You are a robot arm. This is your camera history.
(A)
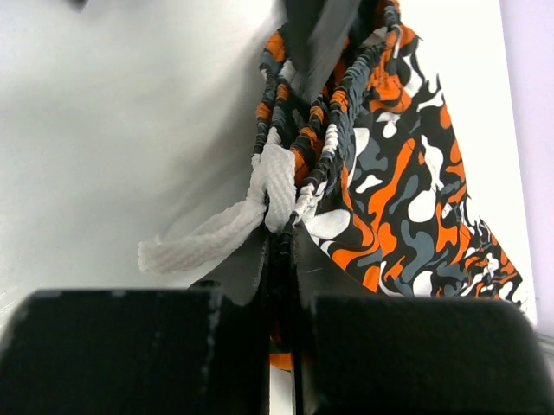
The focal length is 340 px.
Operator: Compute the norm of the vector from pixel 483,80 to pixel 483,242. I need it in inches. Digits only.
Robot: 9.5
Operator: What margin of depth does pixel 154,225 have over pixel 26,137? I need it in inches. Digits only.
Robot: 1.2
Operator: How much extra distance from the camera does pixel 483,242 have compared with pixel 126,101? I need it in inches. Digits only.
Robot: 8.2
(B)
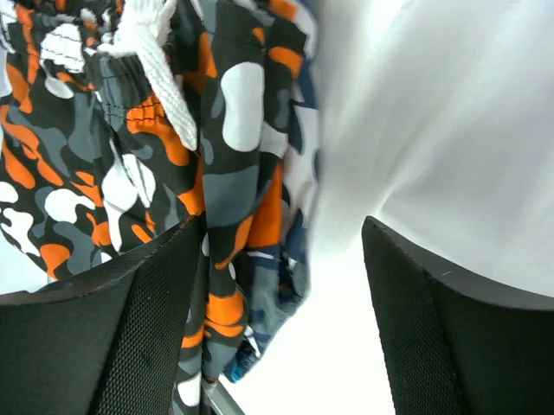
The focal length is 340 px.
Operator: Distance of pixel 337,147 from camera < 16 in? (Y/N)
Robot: Y
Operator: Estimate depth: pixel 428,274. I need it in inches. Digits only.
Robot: 3.4
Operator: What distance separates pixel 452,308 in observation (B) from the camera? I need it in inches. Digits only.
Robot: 3.0
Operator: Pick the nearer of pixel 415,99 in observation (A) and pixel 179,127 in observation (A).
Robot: pixel 179,127 in observation (A)
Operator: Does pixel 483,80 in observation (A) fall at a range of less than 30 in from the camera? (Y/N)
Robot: Y
